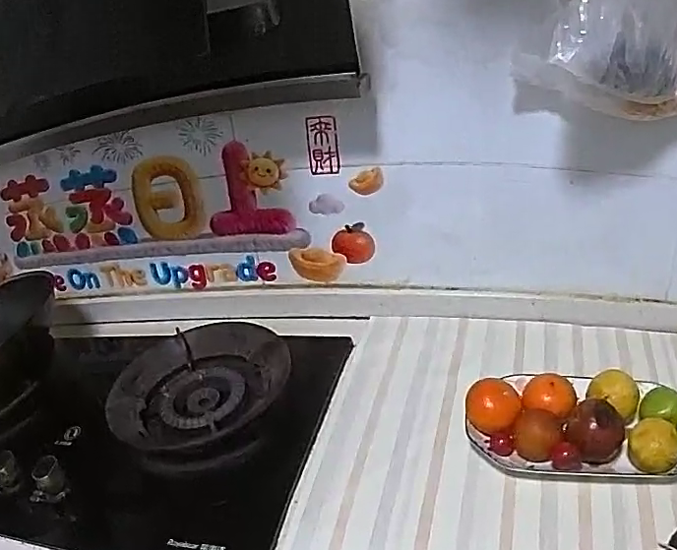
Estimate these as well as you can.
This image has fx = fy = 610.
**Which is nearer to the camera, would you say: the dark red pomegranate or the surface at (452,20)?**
the dark red pomegranate

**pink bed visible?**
no

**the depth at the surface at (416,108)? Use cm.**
roughly 73.8 cm

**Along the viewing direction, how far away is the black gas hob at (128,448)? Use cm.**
roughly 65.3 cm

